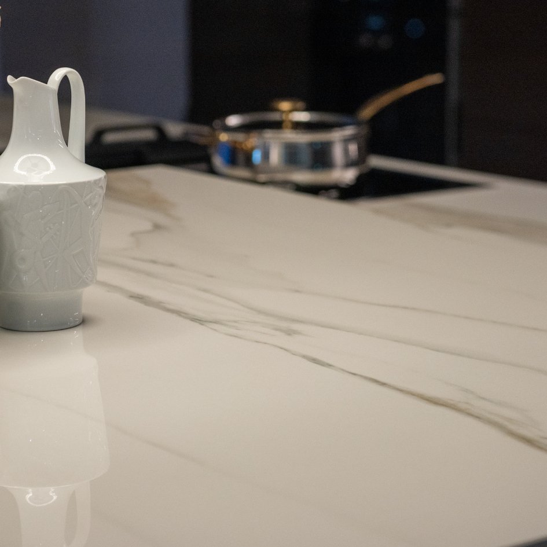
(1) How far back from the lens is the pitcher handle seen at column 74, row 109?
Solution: Approximately 1.40 m.
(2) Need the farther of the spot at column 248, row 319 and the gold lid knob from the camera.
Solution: The gold lid knob.
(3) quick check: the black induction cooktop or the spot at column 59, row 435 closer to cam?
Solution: The spot at column 59, row 435.
